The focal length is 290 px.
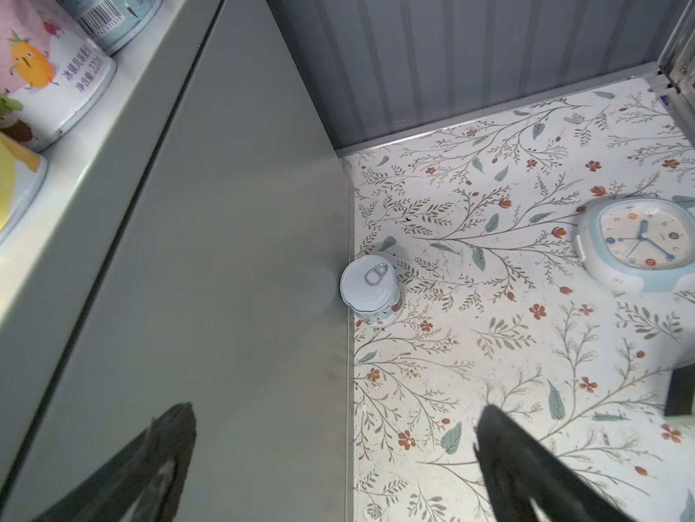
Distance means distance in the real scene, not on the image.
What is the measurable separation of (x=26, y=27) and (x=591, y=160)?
0.56 metres

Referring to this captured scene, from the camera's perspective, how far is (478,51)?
1.513ft

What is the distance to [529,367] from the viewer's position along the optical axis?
33.4 centimetres

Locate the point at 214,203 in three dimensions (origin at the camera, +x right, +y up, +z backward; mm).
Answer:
(-86, 35, -183)

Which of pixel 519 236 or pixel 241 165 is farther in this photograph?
pixel 519 236

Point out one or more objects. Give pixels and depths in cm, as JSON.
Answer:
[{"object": "white-and-blue clock", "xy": [644, 246], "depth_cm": 32.4}]

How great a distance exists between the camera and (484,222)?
425 millimetres

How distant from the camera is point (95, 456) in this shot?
0.11 meters

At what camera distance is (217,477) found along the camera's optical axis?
16.0cm

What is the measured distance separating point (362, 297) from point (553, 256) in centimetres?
24.4

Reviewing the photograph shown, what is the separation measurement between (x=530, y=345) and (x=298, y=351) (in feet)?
0.87

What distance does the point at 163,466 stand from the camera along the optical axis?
0.07 meters

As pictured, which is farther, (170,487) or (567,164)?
(567,164)

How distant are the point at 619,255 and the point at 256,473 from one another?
0.40 metres

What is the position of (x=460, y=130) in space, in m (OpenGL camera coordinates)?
(0.195, 0.213, -0.514)

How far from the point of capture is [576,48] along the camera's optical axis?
45.5 centimetres

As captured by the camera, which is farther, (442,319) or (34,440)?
(442,319)

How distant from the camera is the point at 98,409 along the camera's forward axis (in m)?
0.11
